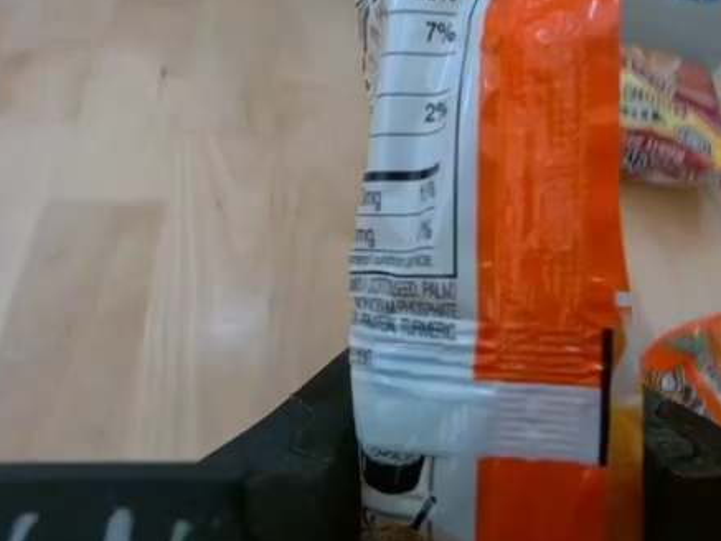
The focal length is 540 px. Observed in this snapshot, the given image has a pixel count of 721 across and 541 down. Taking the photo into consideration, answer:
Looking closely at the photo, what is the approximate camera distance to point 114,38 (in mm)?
308

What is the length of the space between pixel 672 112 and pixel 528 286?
0.26 meters

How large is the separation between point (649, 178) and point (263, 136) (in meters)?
0.20

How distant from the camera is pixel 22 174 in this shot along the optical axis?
0.810 ft

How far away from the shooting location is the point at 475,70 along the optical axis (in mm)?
65

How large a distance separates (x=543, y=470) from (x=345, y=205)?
0.20m

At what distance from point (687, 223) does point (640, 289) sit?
0.195 ft

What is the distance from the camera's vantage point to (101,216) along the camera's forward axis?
237mm

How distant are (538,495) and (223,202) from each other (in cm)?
21.2

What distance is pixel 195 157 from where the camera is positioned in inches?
10.30

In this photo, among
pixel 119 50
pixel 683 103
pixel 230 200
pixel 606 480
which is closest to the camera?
pixel 606 480

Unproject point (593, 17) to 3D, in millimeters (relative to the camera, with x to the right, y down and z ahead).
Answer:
(28, -30, 61)

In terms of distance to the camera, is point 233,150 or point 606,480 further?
point 233,150

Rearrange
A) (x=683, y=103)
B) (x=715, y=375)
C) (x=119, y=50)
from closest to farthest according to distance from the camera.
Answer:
(x=715, y=375) → (x=683, y=103) → (x=119, y=50)

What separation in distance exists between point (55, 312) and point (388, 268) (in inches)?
7.27

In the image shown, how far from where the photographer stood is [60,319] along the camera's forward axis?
208 mm

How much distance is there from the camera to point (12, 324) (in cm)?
20.6

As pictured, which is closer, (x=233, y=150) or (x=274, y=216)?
(x=274, y=216)

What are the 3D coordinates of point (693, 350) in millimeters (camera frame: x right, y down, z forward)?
(127, 31, 191)

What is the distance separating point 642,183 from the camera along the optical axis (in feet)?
0.91

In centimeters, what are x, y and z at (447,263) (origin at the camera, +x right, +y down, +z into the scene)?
(1.1, -0.1, 6.4)

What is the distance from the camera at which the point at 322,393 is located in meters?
0.08

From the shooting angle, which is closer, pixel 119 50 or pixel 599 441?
pixel 599 441
